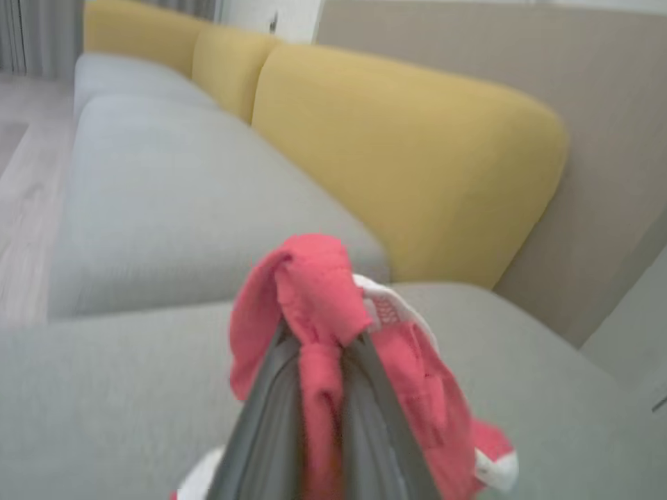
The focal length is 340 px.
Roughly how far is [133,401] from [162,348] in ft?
0.191

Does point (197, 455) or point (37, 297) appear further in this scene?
point (37, 297)

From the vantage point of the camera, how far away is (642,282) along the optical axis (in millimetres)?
847

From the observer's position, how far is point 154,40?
7.123 ft

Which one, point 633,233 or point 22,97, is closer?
point 633,233

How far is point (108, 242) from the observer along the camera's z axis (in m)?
0.441

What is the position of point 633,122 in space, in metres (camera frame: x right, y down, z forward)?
(0.587, -0.250, 0.670)

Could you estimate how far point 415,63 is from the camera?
3.692 ft

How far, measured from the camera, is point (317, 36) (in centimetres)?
160.9

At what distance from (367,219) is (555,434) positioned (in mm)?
580

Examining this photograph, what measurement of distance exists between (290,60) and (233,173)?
2.321 ft

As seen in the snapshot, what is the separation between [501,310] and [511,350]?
12.5cm

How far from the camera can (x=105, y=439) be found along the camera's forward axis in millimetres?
198

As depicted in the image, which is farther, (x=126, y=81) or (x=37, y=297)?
(x=126, y=81)

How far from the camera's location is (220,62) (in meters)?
1.739

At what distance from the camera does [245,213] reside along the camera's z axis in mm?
586

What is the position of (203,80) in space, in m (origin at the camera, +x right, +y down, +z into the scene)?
(-0.775, -1.010, 2.012)
